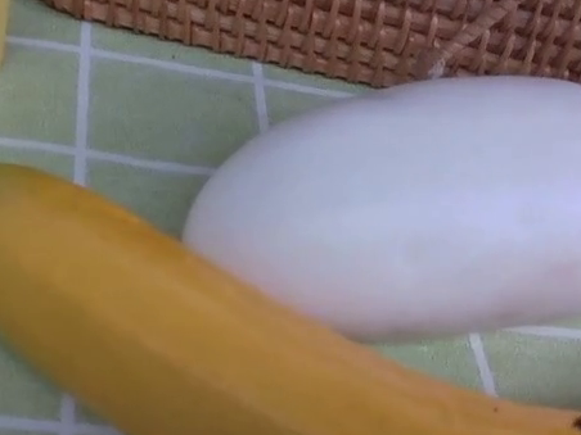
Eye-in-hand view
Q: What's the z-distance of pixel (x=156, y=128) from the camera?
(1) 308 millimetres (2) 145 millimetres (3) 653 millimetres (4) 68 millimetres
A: 1
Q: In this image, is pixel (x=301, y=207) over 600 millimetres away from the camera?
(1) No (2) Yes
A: 1
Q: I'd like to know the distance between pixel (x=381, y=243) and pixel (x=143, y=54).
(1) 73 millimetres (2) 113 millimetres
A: 2
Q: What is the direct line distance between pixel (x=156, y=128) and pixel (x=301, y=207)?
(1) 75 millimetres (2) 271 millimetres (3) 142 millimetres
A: 1
